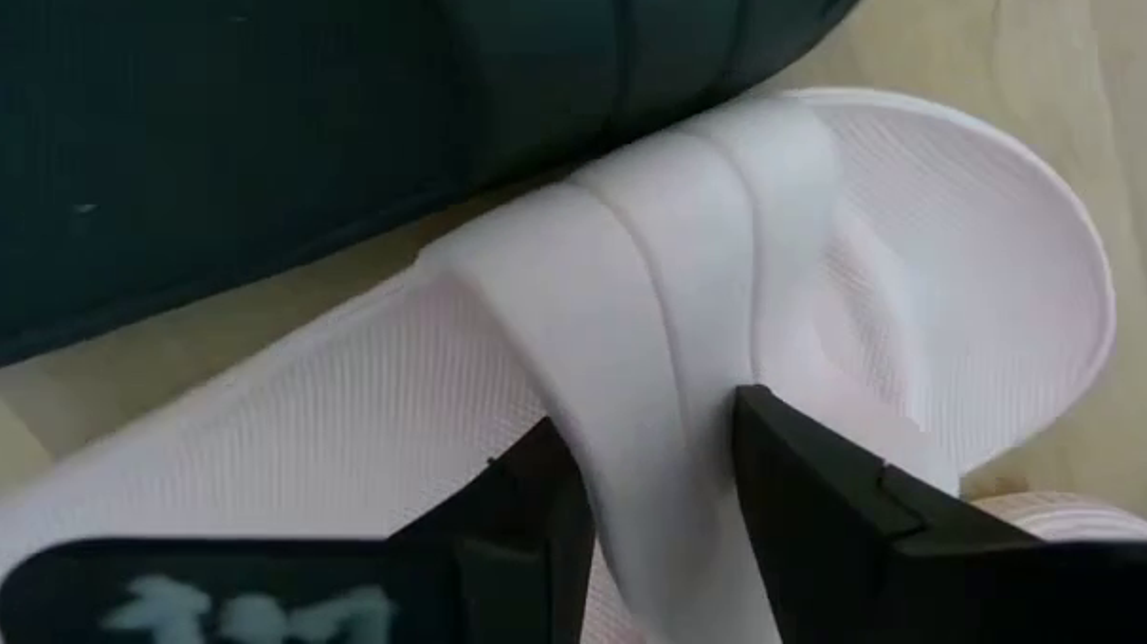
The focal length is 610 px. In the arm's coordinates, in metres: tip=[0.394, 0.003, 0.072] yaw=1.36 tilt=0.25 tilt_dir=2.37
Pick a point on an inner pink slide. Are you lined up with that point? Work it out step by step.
Inner pink slide: at (791, 322)
Spot straight below the gripper: (662, 410)
Offset right in the picture ≈ 0.028 m
Offset up in the picture ≈ 0.013 m
Picture right, in the arm's axes = (cos(yaw), sin(yaw)) = (cos(1.36), sin(1.36)) = (0.209, 0.978)
Picture up, in the arm's axes = (-sin(yaw), cos(yaw)) = (-0.978, 0.209)
Move = offset right * picture right + offset up * picture up = 0.028 * (0.209, 0.978) + 0.013 * (-0.978, 0.209) = (-0.007, 0.030) m
Goal = tip + move = (0.394, 0.003) + (-0.007, 0.030) = (0.387, 0.033) m
Length of the move = sqrt((-0.007)^2 + 0.030^2) = 0.031 m
Lined up (within 0.02 m)? 0.031 >= 0.02, so no
